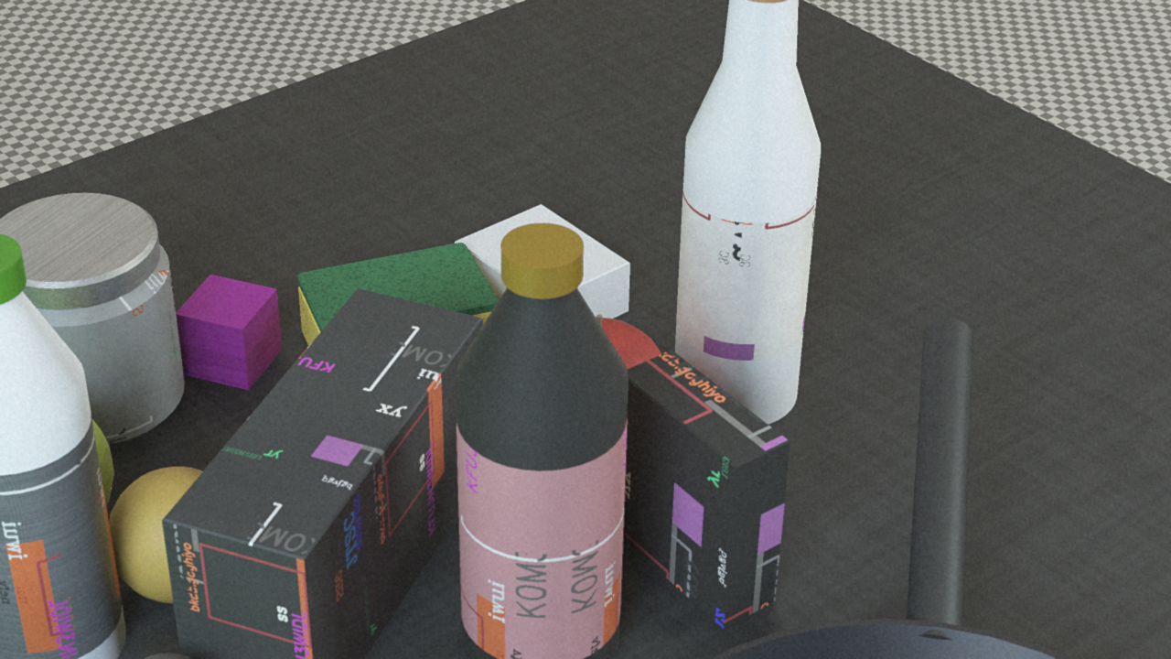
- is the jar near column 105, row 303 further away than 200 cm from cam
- No
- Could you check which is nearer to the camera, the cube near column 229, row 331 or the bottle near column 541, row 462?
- The bottle
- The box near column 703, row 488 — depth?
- 81.5 cm
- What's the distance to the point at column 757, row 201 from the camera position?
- 87.8 cm
